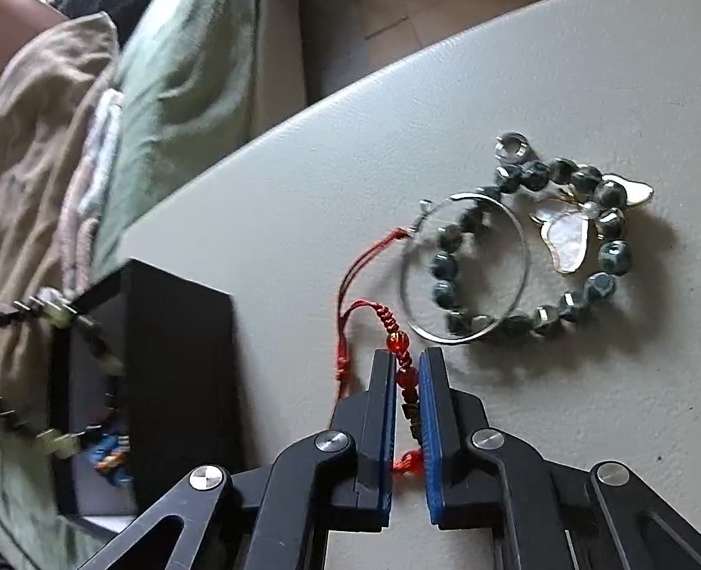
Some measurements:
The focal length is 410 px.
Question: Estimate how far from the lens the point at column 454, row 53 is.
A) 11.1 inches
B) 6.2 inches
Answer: B

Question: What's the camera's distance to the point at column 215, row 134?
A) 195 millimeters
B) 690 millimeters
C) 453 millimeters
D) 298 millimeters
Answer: C

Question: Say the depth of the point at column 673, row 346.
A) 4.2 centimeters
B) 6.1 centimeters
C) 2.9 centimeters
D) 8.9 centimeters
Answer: D

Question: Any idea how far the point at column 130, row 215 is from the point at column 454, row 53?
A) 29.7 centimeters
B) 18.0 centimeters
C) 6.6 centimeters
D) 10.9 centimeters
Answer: A

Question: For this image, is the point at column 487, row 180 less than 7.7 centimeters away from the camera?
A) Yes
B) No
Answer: B

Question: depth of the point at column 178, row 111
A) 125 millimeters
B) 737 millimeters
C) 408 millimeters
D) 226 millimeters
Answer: C

